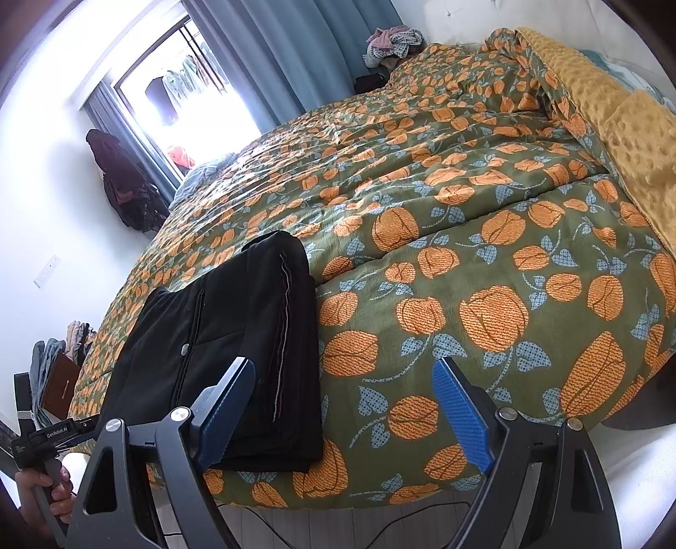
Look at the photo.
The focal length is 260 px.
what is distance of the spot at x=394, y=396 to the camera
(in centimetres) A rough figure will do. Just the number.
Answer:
15
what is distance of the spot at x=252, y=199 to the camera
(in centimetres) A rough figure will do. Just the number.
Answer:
51
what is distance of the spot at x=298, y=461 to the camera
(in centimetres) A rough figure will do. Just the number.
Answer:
14
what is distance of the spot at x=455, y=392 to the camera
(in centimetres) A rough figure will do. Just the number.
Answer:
9
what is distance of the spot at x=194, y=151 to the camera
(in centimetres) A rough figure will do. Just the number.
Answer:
262
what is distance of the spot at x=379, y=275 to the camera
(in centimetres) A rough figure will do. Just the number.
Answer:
22
